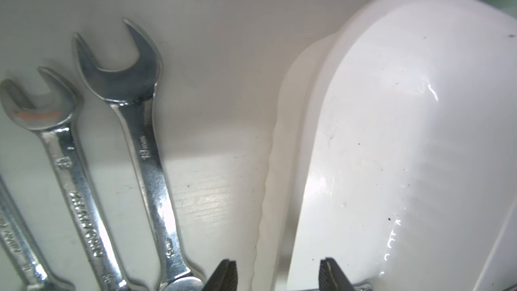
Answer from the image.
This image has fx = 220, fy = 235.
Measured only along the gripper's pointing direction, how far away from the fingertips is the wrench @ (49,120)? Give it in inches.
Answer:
About 1.4 in.
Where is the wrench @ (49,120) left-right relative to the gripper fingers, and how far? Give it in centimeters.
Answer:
11.1 cm to the left.
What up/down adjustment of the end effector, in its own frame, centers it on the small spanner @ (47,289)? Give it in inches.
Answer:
1.5 in down.
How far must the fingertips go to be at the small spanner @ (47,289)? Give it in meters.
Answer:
About 0.140 m.
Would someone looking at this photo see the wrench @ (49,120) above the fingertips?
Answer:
Yes.
